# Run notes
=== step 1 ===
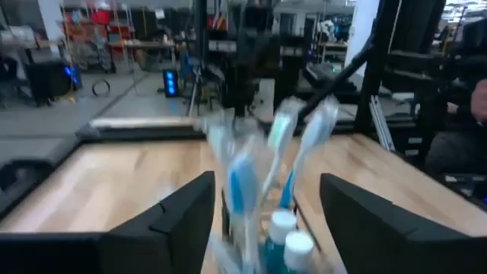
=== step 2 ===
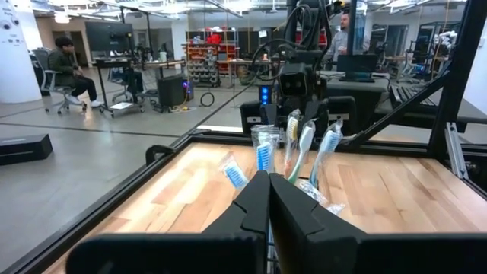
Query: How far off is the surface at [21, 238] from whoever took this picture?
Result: approximately 52.3 inches
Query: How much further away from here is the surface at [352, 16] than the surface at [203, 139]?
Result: approximately 7.7 inches
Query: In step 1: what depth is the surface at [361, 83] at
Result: approximately 25.5 inches
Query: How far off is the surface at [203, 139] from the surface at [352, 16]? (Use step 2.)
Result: approximately 30.4 inches
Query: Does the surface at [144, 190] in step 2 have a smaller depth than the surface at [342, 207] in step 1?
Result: nope
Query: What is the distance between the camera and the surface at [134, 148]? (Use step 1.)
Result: approximately 23.5 inches
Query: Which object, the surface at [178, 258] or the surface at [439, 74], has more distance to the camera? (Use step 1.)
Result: the surface at [439, 74]
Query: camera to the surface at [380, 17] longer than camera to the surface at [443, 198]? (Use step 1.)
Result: yep
